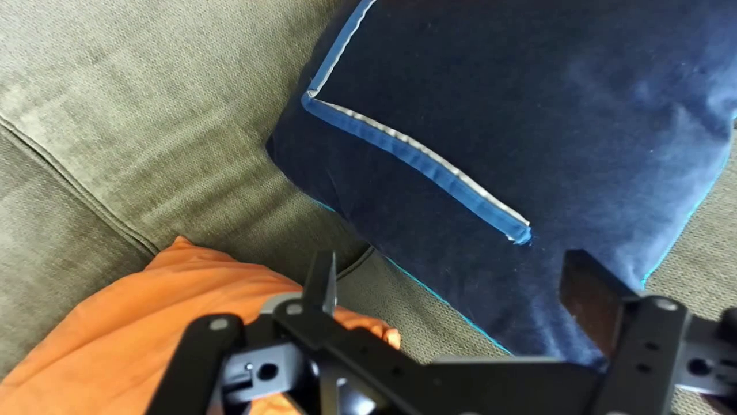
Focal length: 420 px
> Please verify whether the lens is less than 5 centimeters from point column 633, row 384. Yes or no?
No.
> What's the depth of point column 124, row 309 in this frame? Round it.
Around 43 centimeters.
> how far is it point column 47, row 99 to point column 167, row 173
Round it.
Around 13 centimeters.
> Tell me the distance between the camera and point column 35, row 16. Round it.
Around 42 centimeters.
> Can you tell how far point column 167, row 173 is from the camera? Round it.
Around 49 centimeters.
> Between point column 711, row 330 and point column 47, row 99, what's closest to the camera?
Point column 711, row 330.
